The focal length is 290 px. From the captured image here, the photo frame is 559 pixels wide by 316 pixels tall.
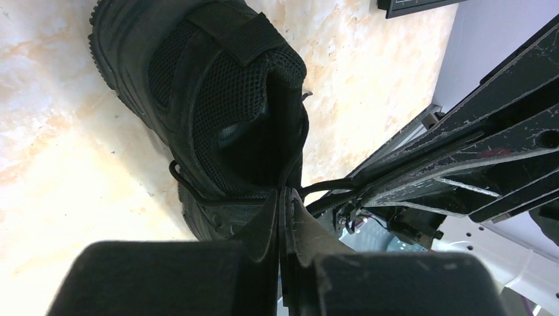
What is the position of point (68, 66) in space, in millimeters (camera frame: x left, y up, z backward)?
(120, 51, -157)

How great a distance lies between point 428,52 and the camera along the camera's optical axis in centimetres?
50.3

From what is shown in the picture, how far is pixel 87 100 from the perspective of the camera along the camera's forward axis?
170 millimetres

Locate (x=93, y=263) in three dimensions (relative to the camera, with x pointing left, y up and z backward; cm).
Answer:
(2.2, -1.2, -3.2)

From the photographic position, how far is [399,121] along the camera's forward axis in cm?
54.5

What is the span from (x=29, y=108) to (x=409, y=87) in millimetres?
517

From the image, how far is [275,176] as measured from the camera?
18.3 centimetres

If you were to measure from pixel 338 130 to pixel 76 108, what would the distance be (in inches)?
11.92

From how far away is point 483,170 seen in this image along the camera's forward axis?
0.154 m

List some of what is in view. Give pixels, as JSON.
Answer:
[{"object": "thin black lace", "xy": [330, 185]}]

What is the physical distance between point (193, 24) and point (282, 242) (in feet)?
0.320

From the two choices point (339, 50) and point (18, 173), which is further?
point (339, 50)

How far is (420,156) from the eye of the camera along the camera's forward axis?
0.446ft

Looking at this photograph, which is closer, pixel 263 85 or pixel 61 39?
pixel 263 85

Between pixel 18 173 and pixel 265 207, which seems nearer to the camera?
pixel 265 207

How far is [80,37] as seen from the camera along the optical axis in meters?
0.155

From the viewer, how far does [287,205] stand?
11.6 cm

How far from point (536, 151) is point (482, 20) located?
1.805 feet
